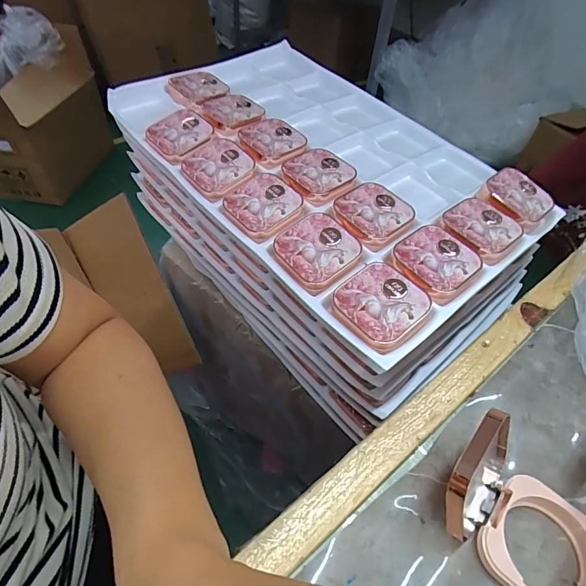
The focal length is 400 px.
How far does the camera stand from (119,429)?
0.765 feet

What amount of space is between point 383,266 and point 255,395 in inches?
15.75

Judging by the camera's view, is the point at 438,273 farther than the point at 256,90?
No

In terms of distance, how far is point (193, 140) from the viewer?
0.524m

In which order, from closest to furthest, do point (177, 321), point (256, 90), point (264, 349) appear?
point (264, 349)
point (256, 90)
point (177, 321)

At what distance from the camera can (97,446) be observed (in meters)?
0.232

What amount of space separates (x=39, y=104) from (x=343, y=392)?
1.629 metres

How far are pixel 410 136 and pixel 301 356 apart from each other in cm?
36.7

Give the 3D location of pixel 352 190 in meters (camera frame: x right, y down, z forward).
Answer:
(0.068, -0.118, 0.461)

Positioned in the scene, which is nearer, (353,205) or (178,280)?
(353,205)

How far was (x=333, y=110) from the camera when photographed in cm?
62.1

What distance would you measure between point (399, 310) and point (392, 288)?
24mm

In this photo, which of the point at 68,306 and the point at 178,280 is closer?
the point at 68,306

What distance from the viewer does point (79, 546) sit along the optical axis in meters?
0.299

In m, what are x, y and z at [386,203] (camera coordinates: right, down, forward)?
(0.105, -0.101, 0.453)

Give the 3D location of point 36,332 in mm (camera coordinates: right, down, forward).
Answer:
(-158, 24, 247)

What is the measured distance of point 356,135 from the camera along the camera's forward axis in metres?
0.569

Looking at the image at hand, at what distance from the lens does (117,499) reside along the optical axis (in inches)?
7.97

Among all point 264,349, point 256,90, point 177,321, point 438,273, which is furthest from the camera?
point 177,321

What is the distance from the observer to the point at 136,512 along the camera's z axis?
0.612 feet

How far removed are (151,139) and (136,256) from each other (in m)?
0.296

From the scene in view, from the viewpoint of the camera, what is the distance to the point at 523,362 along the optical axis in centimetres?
38.7

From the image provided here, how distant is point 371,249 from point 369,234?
1.5 centimetres
